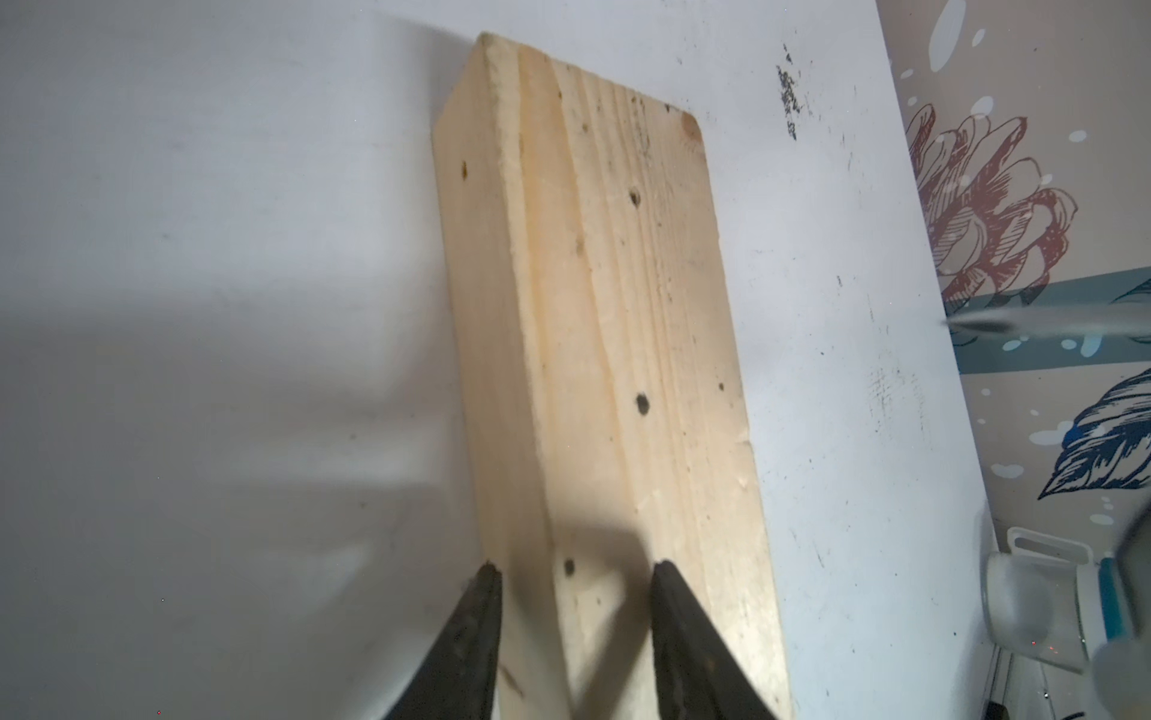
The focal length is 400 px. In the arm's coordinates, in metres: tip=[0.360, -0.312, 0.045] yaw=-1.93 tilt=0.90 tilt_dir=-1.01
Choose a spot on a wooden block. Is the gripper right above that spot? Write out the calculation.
Wooden block: pixel (597, 348)
Spot straight below the gripper: (573, 580)
Gap right in the picture ~ -0.003 m
Gap up in the picture ~ 0.050 m
Picture right, in the arm's axes = (cos(yaw), sin(yaw)) = (cos(-1.93), sin(-1.93)) = (-0.352, -0.936)
Picture up, in the arm's axes = (-sin(yaw), cos(yaw)) = (0.936, -0.352)
Move = gap right * picture right + gap up * picture up = -0.003 * (-0.352, -0.936) + 0.050 * (0.936, -0.352) = (0.048, -0.015) m
Goal = tip + move = (0.360, -0.312) + (0.048, -0.015) = (0.408, -0.327) m
Distance to move = sqrt(0.048**2 + (-0.015)**2) = 0.050 m
Lined up (within 0.02 m)? 0.050 >= 0.02, so no
